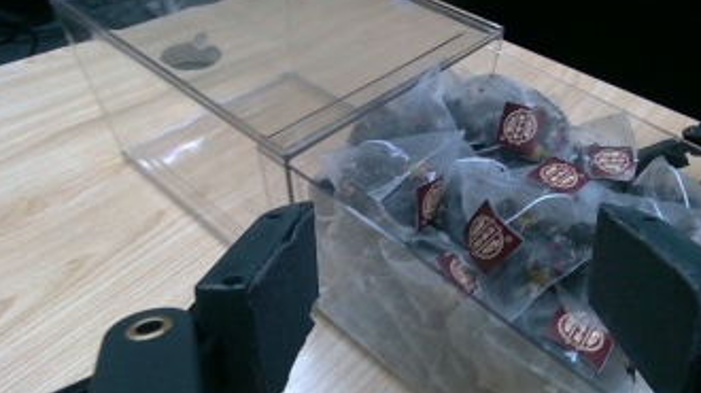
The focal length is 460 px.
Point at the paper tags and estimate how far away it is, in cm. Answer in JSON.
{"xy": [487, 236], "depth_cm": 16.0}
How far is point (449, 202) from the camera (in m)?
0.189
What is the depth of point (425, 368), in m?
0.200
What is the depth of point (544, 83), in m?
0.246
